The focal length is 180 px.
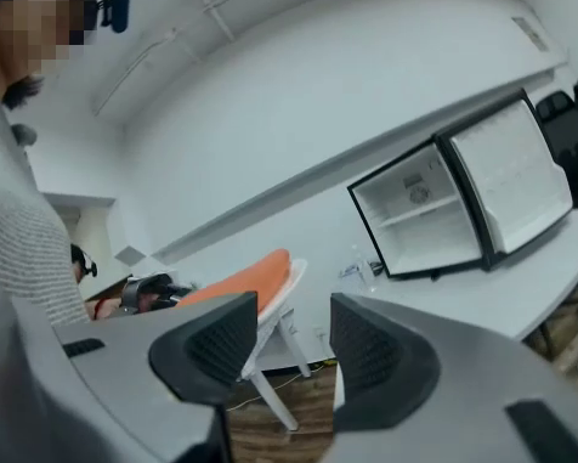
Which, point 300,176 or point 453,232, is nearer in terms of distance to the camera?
point 453,232

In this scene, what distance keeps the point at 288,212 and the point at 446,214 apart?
35.69 inches

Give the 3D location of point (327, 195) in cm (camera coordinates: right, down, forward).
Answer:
(25.2, -23.6, 117.0)

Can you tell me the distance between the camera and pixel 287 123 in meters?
1.053

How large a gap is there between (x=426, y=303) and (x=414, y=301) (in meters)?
0.049

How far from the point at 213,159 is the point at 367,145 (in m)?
1.069

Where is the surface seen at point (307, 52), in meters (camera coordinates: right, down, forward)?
(0.142, -1.258, 0.944)

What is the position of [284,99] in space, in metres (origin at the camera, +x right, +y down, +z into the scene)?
(-0.026, -0.878, 1.033)

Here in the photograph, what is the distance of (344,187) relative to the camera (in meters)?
1.137

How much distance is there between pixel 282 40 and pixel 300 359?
2493mm

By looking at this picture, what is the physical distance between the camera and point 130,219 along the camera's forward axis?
136.0cm

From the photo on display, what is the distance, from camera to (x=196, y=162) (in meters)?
1.239

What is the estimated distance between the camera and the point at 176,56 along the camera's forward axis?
100.3 centimetres

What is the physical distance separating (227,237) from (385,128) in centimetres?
132.8

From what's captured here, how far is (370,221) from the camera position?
29.24 inches

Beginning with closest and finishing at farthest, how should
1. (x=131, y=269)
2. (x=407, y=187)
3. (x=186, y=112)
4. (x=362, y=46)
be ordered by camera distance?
(x=407, y=187)
(x=362, y=46)
(x=186, y=112)
(x=131, y=269)

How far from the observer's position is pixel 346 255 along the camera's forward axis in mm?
1192

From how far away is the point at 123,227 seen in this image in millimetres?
1293

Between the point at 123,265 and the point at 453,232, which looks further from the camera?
the point at 123,265

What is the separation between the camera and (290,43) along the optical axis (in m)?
0.954

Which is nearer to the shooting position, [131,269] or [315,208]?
[315,208]

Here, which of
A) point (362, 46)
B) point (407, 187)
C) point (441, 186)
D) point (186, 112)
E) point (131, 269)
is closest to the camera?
point (441, 186)

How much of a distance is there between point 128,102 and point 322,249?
2.249 metres
